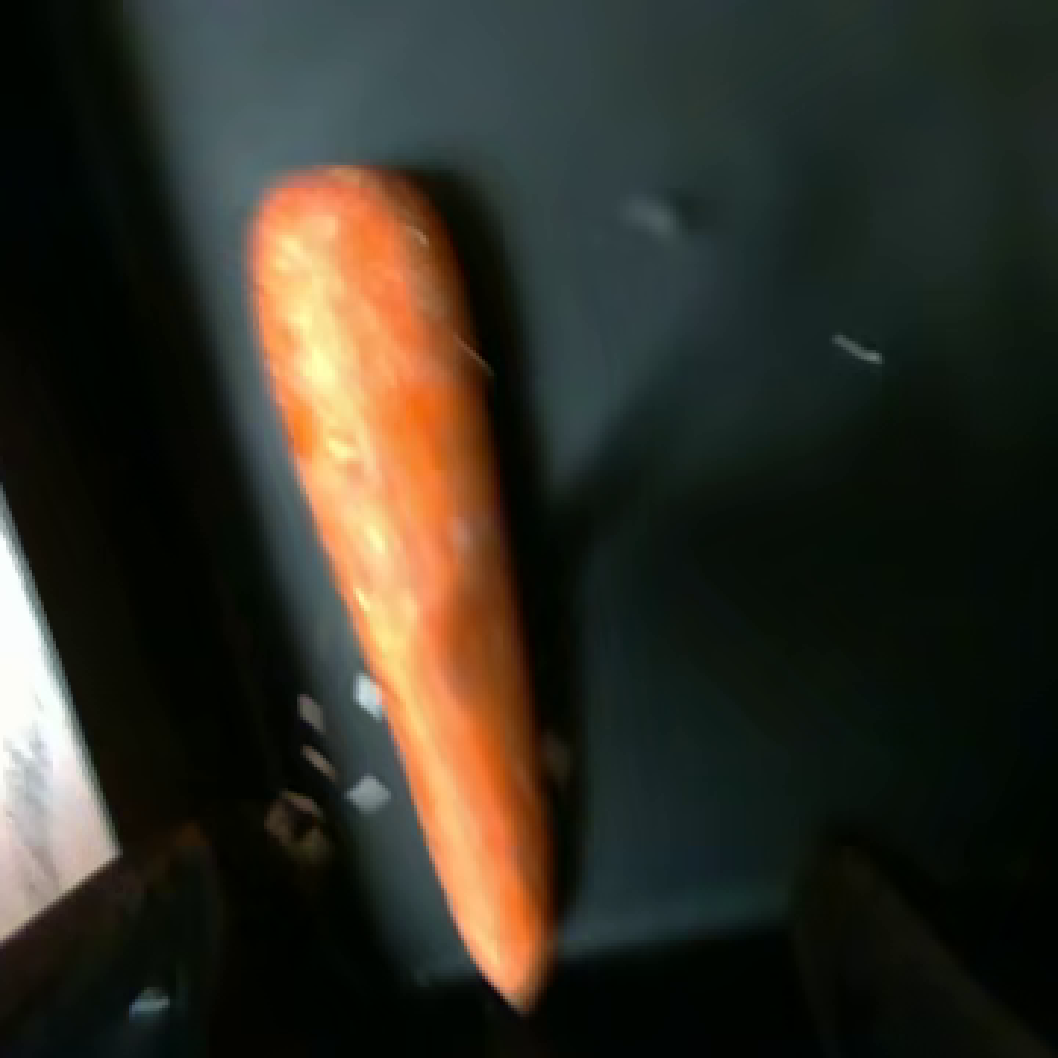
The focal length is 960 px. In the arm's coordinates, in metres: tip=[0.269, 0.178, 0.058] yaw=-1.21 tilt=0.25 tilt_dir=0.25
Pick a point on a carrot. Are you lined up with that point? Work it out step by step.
Carrot: pixel (377, 371)
Going straight down, the gripper lands at: (491, 679)
Offset right in the image ≈ -0.017 m
Offset up in the image ≈ 0.046 m
Image right, in the arm's axes = (cos(yaw), sin(yaw)) = (cos(-1.21), sin(-1.21)) = (0.353, -0.936)
Image up, in the arm's axes = (-sin(yaw), cos(yaw)) = (0.936, 0.353)
Move = offset right * image right + offset up * image up = -0.017 * (0.353, -0.936) + 0.046 * (0.936, 0.353) = (0.037, 0.032) m
Target = tip + move = (0.269, 0.178) + (0.037, 0.032) = (0.306, 0.210) m
Length of the move = sqrt(0.037^2 + 0.032^2) = 0.049 m
Lined up (within 0.02 m)? 0.049 >= 0.02, so no
